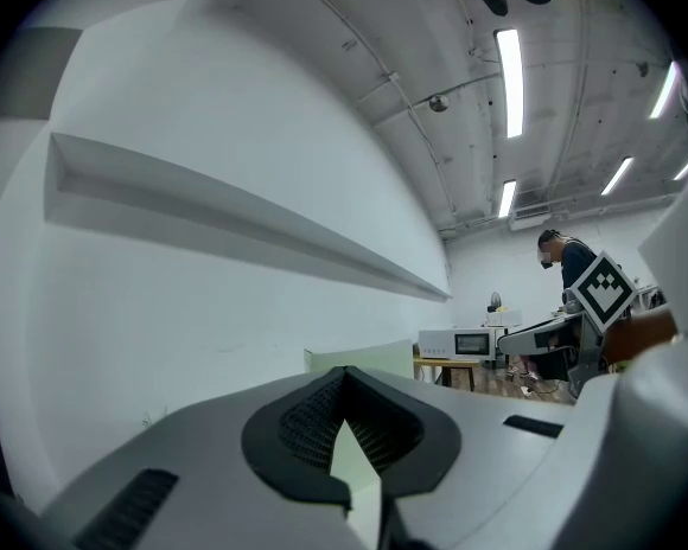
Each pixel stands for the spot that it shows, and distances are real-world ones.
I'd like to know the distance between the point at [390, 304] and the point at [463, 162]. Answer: ~274.3 cm
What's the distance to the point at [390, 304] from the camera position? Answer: That's 141.7 cm.
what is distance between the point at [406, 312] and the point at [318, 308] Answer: It comes to 116.0 cm.
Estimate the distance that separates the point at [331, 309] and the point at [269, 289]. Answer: ~33.6 cm
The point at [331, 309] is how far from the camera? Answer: Maybe 85.6 cm.
